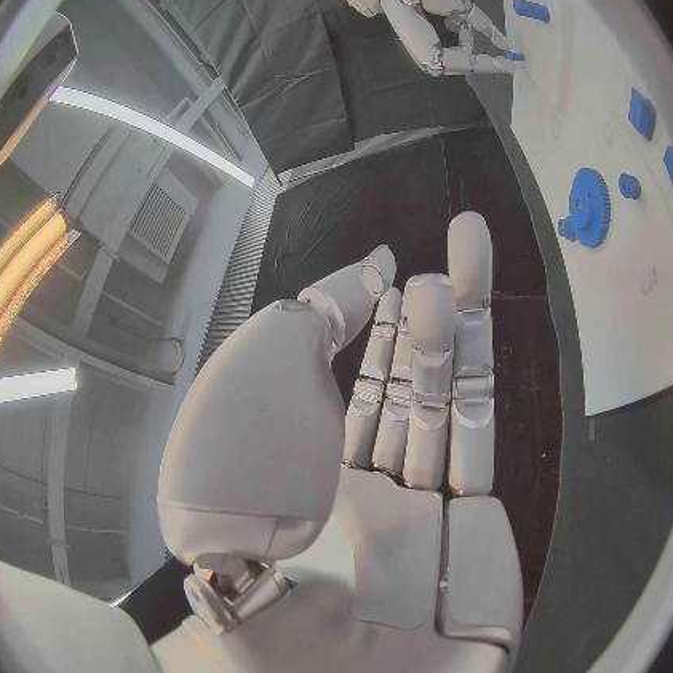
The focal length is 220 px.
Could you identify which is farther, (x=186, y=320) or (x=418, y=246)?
(x=186, y=320)

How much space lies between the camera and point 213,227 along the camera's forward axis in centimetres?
209.5

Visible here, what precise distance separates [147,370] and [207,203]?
1.75 m

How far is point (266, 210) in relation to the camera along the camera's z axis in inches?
60.78

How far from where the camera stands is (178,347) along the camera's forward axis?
1739 mm

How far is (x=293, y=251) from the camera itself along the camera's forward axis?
1.20 m

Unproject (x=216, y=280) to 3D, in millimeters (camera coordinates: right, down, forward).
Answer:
(-1024, -387, 1666)

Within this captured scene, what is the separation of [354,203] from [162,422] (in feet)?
6.92

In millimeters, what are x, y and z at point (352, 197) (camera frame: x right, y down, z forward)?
(91, -609, 1096)

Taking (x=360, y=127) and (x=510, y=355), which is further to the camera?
(x=360, y=127)

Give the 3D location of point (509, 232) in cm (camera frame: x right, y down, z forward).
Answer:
(66.2, -31.7, 65.0)

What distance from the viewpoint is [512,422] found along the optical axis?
1.638ft

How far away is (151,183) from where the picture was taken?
1344 mm

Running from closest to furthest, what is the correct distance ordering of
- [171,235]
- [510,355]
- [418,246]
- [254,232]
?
[510,355]
[418,246]
[254,232]
[171,235]

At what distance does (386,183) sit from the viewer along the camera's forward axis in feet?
3.31

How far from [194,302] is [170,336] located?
0.42 m

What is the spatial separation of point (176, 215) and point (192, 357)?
4.571 ft

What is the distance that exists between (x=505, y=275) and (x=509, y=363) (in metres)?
0.25

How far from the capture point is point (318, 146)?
115.0cm

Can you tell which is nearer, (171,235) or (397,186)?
(397,186)

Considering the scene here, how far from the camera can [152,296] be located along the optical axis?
1808 mm

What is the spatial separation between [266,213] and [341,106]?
2.823ft

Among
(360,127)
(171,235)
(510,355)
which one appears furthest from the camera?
(171,235)
